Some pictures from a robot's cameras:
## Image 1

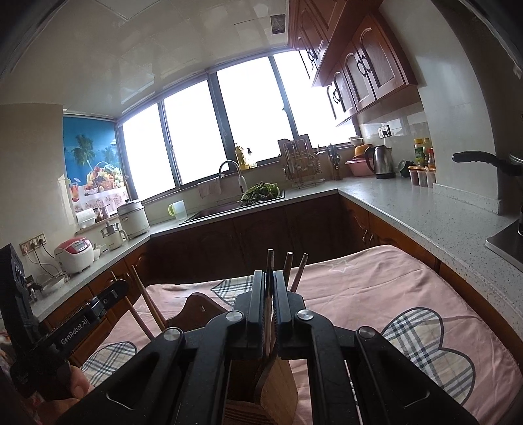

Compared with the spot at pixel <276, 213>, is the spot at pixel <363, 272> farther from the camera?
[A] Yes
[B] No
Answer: B
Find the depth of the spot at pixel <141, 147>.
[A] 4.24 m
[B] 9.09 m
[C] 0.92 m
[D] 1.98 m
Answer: D
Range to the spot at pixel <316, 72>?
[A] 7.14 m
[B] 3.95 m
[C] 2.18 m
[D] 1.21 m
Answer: D
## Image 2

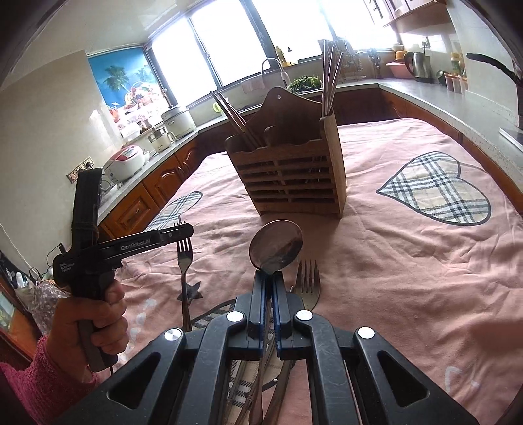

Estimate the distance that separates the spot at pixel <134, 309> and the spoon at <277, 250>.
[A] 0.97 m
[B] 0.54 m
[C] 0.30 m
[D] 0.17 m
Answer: C
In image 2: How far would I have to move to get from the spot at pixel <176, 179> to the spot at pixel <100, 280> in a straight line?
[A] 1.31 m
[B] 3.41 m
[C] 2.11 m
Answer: A
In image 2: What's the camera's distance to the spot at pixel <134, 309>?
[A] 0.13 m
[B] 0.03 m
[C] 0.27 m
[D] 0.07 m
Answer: C
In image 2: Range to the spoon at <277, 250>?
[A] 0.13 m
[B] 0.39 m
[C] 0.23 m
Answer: A
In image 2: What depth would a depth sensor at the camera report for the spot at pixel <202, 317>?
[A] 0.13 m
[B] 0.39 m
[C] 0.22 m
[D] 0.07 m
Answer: C
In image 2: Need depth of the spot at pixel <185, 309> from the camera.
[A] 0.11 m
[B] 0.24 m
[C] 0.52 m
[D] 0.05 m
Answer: B
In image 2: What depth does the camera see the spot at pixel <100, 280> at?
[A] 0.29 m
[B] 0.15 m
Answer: B
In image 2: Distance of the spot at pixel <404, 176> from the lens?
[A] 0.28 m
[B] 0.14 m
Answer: A
